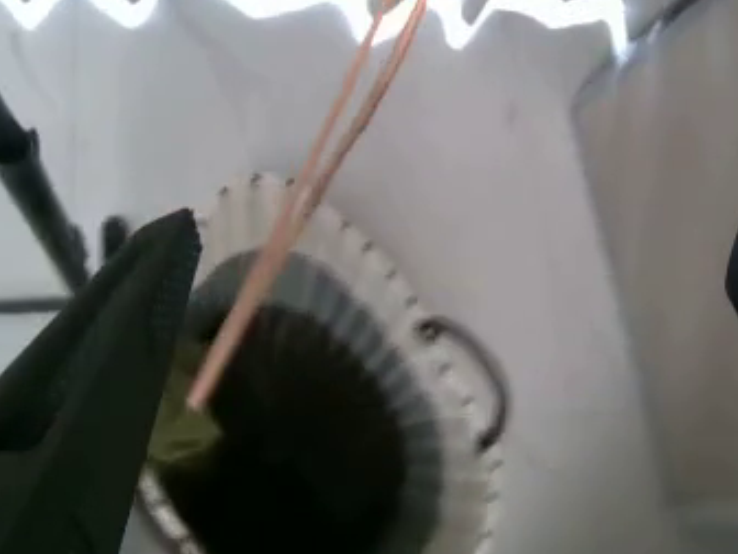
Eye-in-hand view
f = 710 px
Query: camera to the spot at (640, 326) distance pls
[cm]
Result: 128.0 cm
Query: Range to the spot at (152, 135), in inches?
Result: 46.3 in
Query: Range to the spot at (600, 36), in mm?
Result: 1433 mm
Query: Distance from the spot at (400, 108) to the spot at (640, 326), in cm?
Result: 59.8 cm
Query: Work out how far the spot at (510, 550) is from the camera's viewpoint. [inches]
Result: 46.1 in
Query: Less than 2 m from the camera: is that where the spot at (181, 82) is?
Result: Yes
